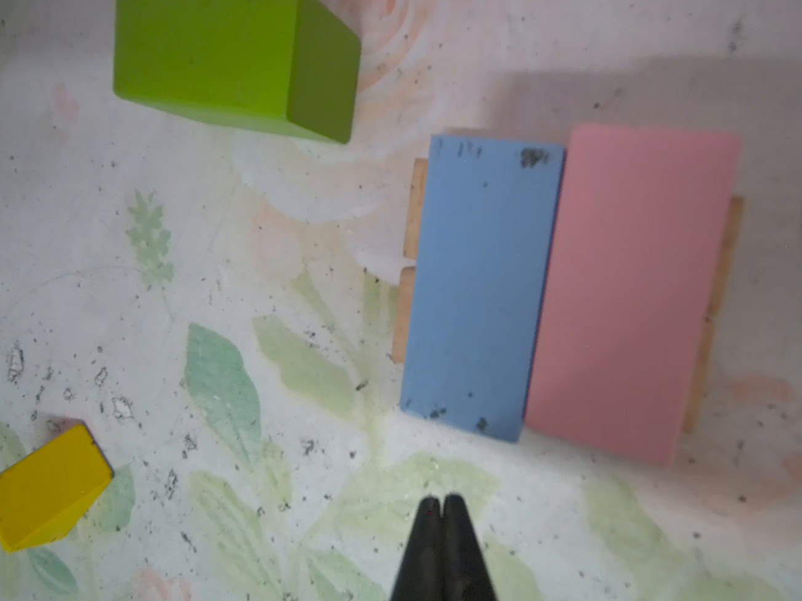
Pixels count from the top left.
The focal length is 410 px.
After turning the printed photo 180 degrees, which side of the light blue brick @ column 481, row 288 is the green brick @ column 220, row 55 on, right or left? right
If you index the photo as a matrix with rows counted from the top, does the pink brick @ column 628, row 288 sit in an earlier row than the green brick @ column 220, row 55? no
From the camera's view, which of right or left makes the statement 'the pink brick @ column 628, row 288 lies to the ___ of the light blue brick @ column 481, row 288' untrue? left
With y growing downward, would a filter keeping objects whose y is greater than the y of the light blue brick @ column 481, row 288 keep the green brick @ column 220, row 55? no
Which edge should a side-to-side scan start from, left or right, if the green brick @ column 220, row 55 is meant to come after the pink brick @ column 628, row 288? right
